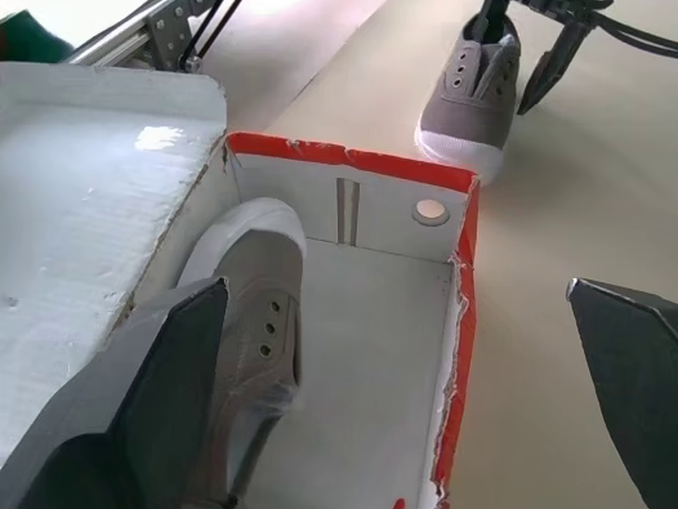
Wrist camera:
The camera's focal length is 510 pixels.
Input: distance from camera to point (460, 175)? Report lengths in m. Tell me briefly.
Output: The camera is separated from point (460, 175) by 0.267 m.
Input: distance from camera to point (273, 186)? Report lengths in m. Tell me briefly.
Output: The camera is separated from point (273, 186) by 0.313 m.
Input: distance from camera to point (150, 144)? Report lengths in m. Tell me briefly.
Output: The camera is separated from point (150, 144) by 0.283 m.
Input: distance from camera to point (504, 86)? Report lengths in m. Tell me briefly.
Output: The camera is separated from point (504, 86) by 0.373 m.
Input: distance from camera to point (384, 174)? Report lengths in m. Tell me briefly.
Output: The camera is separated from point (384, 174) by 0.283 m.
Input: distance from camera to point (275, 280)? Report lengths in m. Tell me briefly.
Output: The camera is separated from point (275, 280) by 0.255 m.
